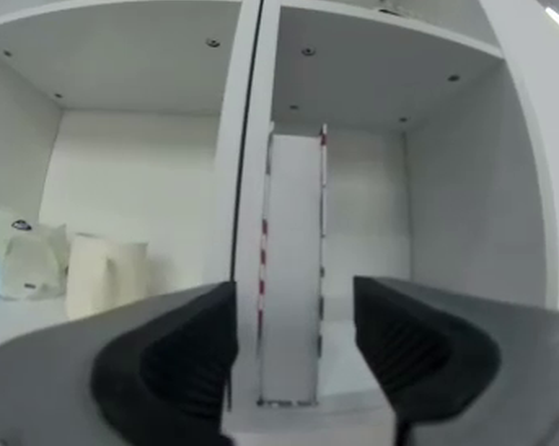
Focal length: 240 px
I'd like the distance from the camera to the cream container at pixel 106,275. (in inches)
8.1 in
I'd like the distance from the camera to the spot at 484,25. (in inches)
7.1 in
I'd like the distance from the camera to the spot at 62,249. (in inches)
11.3 in
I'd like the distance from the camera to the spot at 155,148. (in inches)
14.9 in
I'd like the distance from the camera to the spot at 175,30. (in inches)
7.4 in
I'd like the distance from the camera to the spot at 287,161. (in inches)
5.9 in
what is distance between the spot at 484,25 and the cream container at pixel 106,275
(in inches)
19.7 in
